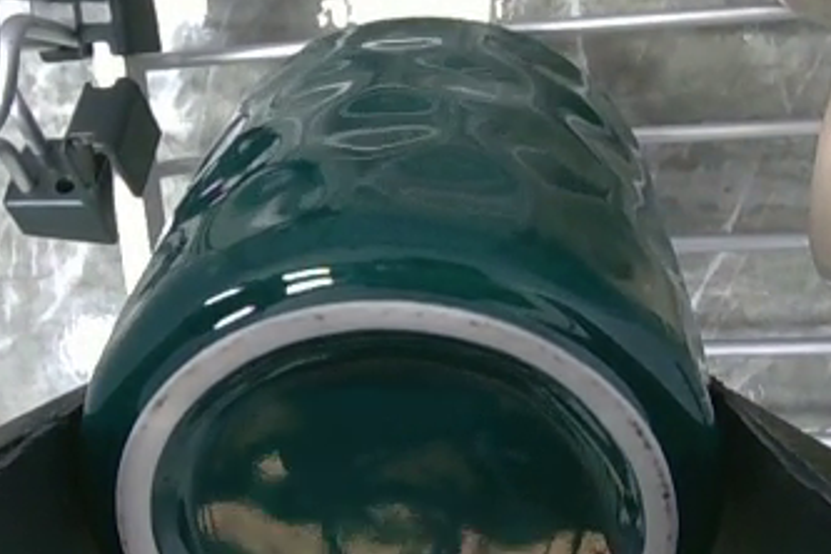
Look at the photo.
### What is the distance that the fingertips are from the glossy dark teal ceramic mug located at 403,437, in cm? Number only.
3.0

